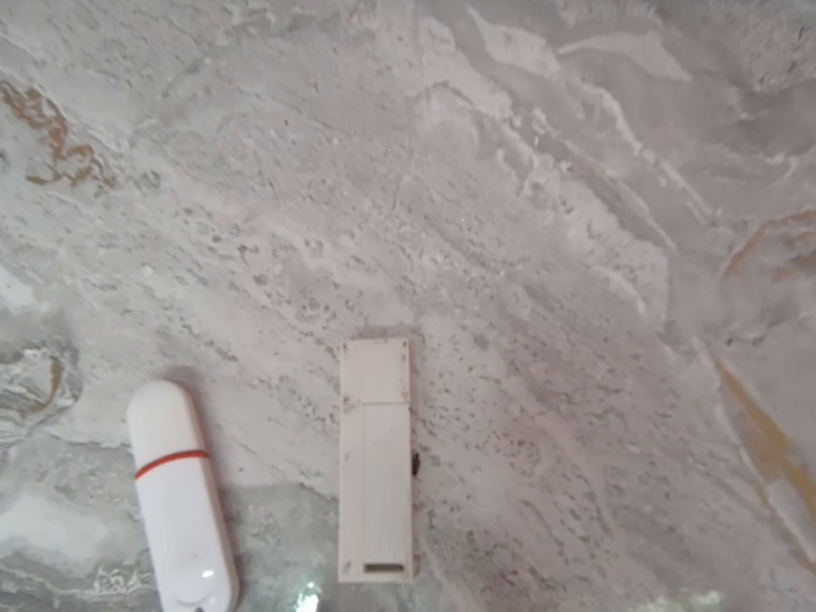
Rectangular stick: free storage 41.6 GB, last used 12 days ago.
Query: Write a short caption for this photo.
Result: Two USB sticks on a marbled surface
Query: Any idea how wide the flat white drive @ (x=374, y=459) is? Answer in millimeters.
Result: 19 mm
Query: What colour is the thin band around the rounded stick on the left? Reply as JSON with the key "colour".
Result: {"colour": "red"}
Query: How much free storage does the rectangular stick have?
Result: 41.6 GB
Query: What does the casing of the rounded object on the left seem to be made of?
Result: Glossy plastic
